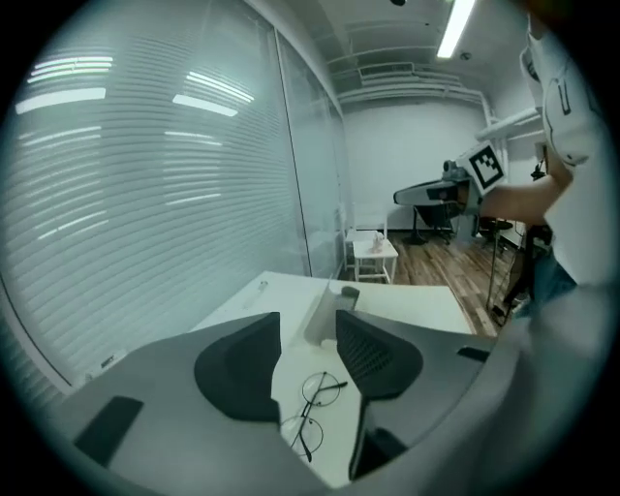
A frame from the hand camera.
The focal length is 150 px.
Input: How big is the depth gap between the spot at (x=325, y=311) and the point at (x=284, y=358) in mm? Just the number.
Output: 91
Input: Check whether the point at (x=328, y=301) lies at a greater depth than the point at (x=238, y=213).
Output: nope
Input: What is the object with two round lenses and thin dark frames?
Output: It is a pair of glasses.
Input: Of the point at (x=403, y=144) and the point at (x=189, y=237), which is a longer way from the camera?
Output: point at (x=403, y=144)
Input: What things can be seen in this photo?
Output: There are gripper jaws, a pair of glasses on a white table, window blinds behind glass, a small white stool or table, a ceiling light, and a person's arm by another gripper with a black-and-white marker.
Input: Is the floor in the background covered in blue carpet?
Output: No, it looks like brown wood planks.
